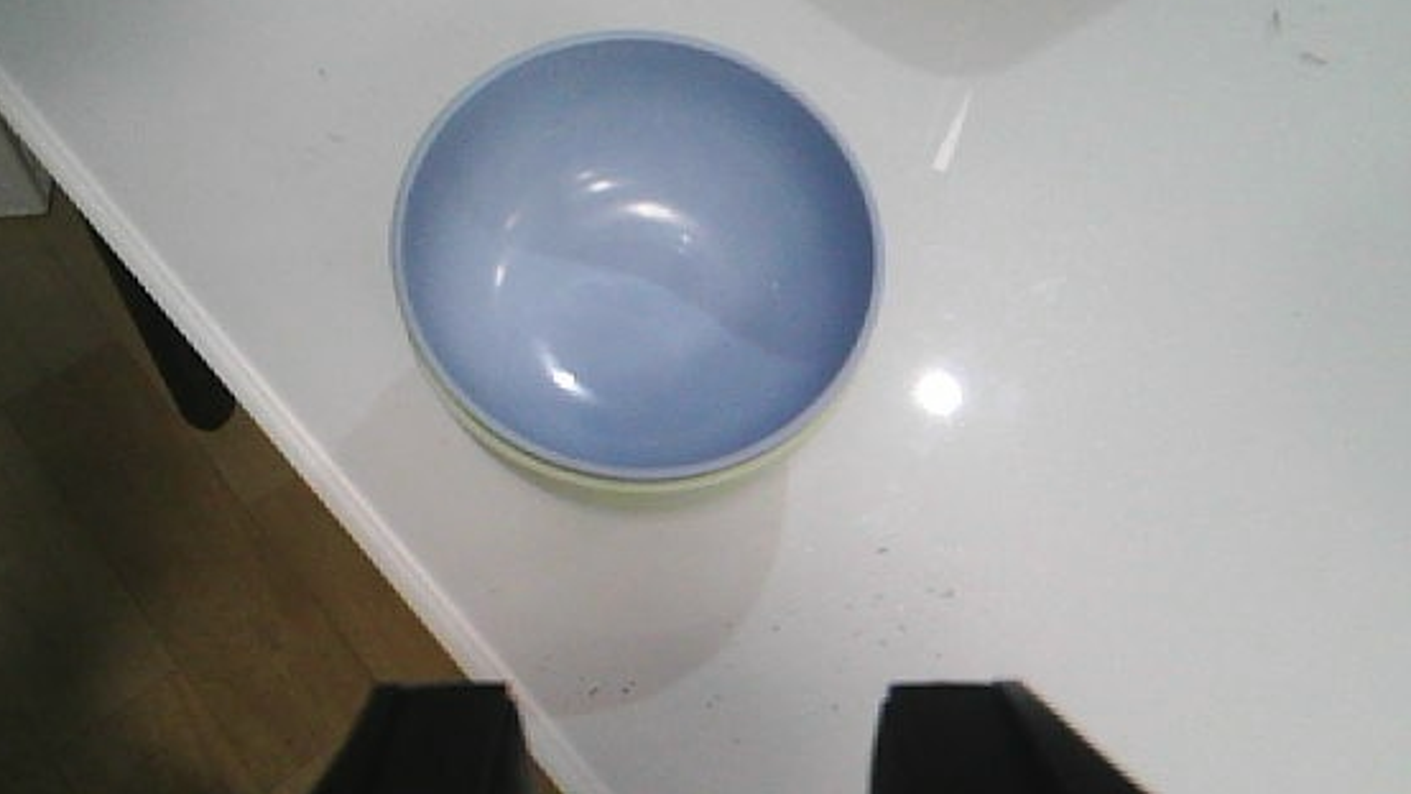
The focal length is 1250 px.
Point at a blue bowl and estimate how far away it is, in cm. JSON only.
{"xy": [636, 228], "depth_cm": 40.1}
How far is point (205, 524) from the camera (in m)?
1.215
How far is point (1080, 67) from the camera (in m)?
0.483
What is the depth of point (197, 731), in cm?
112.2
